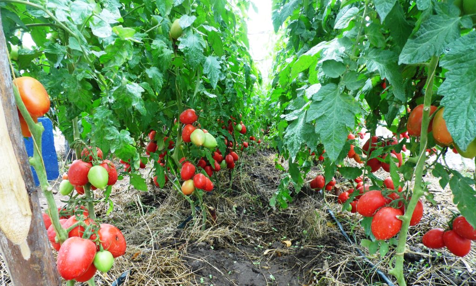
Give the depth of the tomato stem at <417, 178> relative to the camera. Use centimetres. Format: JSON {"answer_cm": 53.5}
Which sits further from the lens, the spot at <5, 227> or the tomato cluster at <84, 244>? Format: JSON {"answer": "tomato cluster at <84, 244>"}
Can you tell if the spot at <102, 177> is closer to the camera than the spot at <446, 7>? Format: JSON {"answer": false}
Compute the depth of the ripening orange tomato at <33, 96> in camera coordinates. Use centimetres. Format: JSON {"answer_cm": 46.4}
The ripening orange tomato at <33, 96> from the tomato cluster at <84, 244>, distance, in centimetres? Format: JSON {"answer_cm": 26.0}
